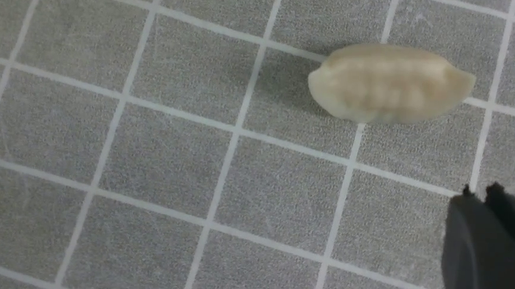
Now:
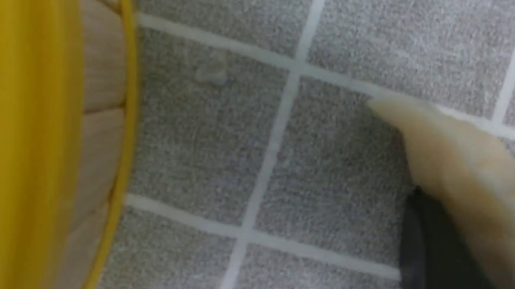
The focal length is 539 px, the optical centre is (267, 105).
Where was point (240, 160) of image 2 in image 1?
out of view
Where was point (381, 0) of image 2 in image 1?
out of view
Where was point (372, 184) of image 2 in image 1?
out of view
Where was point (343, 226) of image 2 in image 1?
out of view
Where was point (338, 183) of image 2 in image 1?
out of view
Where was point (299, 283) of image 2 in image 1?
out of view
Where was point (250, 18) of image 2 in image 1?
out of view
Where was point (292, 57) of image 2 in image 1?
out of view
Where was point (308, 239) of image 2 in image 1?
out of view
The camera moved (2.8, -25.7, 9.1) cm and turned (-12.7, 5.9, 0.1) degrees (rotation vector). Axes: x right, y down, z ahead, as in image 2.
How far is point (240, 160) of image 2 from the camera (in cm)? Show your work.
In image 1: out of view, so can't triangulate
Depth ≈ 12.1 cm
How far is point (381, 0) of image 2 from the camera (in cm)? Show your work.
In image 1: out of view, so can't triangulate
Depth ≈ 12.4 cm
